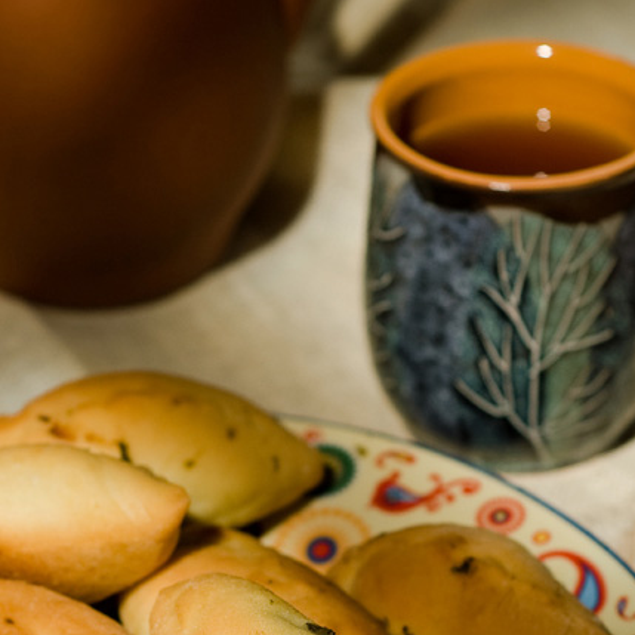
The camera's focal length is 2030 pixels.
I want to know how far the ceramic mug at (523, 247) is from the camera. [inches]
The camera is 20.9 in from the ceramic mug at (523, 247).
